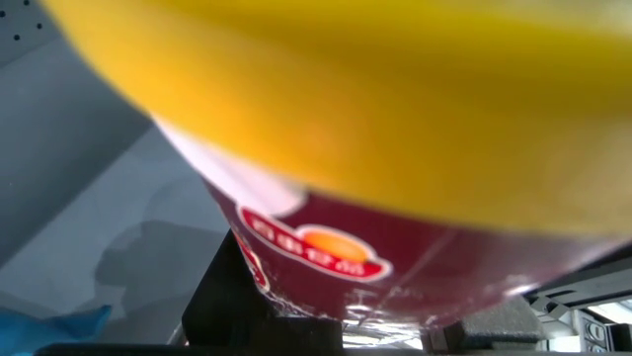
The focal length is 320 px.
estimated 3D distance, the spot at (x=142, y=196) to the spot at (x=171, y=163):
0.041 m
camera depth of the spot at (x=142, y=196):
0.271 m
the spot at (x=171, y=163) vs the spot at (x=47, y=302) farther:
The spot at (x=171, y=163)
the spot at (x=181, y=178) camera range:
0.291 m
